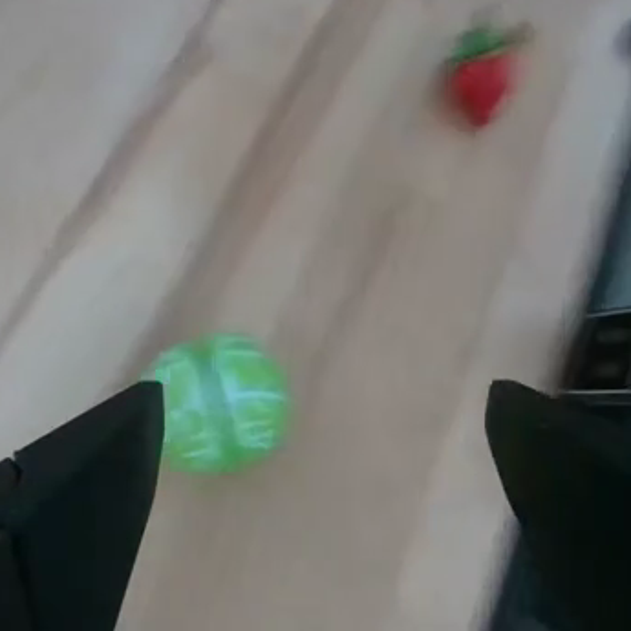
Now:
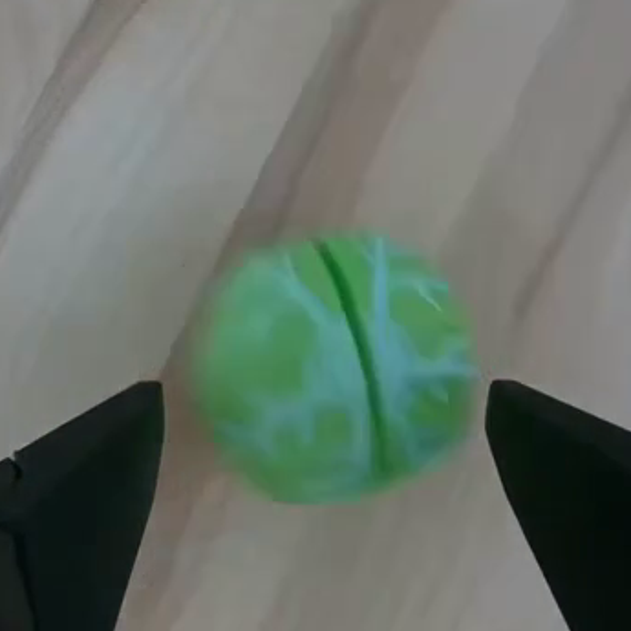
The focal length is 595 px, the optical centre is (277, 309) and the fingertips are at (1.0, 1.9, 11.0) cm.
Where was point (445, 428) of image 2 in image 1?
[262, 422]
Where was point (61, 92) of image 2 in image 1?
[54, 256]
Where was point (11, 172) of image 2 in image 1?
[20, 301]
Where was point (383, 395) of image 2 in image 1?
[224, 404]
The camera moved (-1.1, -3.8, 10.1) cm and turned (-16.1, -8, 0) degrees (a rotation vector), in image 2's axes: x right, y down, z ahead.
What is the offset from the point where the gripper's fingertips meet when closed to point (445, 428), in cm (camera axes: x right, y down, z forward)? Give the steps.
Match in image 1: (262, 422)
Lens distortion: small
Without the rotation = (262, 422) rotated by (16.1, 8, 0) degrees = (346, 253)
Disparity in y = 253 - 428 = -175 px
Pixels from centre = 253 - 309 = -56 px
Depth = (focal length * move down - pixels from centre * move ahead) / disparity = (595 * (-3.8) - (-56) * 10.1) / (-175) = (-2261 - (-565.6)) / (-175) = -1695.4 / (-175) = 9.7 cm
Right of the camera = (x - centre x) * depth / focal length = (445 - 277) * 9.7 / 595 = 2.7 cm
Down from the camera = (y - centre y) * depth / focal length = (428 - 309) * 9.7 / 595 = 1.9 cm
From the fingertips = (right, down, depth) - fingertips = (2.7, 1.9, 9.7) - (1.0, 1.9, 11.0) = (1.7, 0.0, -1.3) cm
Would closing now pinch that exact spot? yes
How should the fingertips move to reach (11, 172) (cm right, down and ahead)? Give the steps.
Match in image 1: (20, 301)
Lens distortion: small
Without the rotation = (20, 301) rotated by (16.1, 8, 0) degrees = (105, 133)
Disparity in x = 105 - 11 = 94 px
Pixels from centre = 105 - 277 = -172 px
Depth = (focal length * move right - pixels from centre * move ahead) / disparity = (595 * (-1.1) - (-172) * 10.1) / 94 = (-654.5 - (-1737.2)) / 94 = 1082.7 / 94 = 11.5 cm
Right of the camera = (x - centre x) * depth / focal length = (11 - 277) * 11.5 / 595 = -5.1 cm
Down from the camera = (y - centre y) * depth / focal length = (172 - 309) * 11.5 / 595 = -2.6 cm
From the fingertips = (right, down, depth) - fingertips = (-5.1, -2.6, 11.5) - (1.0, 1.9, 11.0) = (-6.1, -4.5, 0.5) cm
Would closing now pinch that exact spot? no
